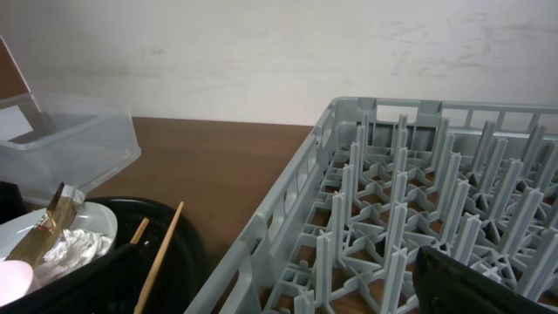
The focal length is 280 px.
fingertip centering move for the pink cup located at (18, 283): Left by 190 millimeters, down by 100 millimeters
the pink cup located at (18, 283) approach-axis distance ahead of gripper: 76 millimeters
